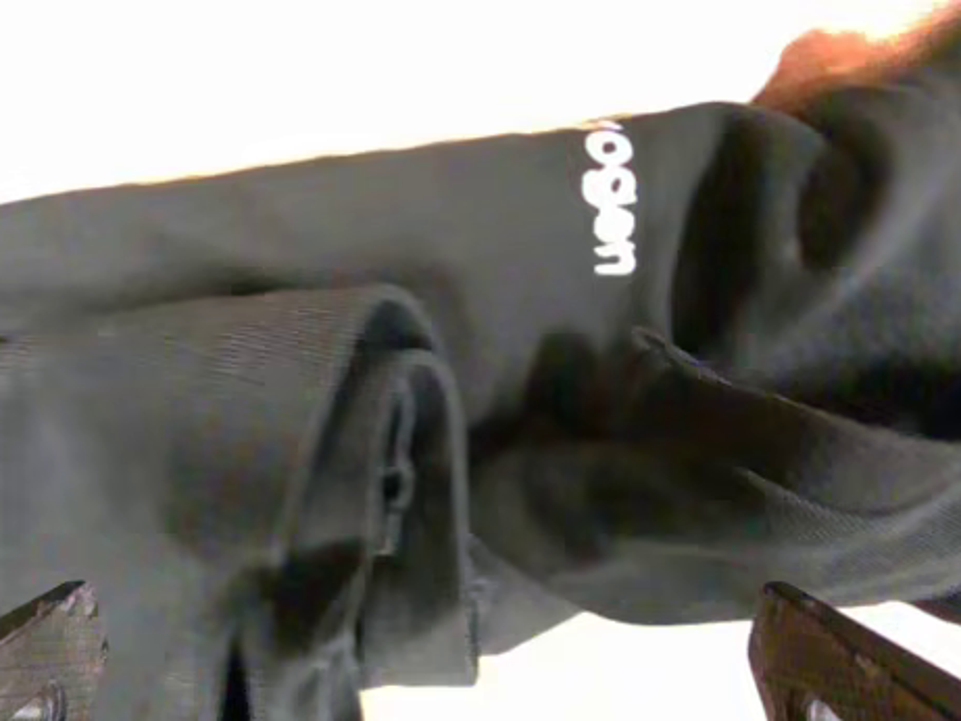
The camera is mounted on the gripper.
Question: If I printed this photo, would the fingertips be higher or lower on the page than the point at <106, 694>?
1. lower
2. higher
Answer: 2

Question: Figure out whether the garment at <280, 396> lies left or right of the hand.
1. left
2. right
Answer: 1

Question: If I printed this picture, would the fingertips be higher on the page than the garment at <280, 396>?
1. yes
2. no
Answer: 2

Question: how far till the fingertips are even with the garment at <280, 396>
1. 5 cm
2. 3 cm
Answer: 1

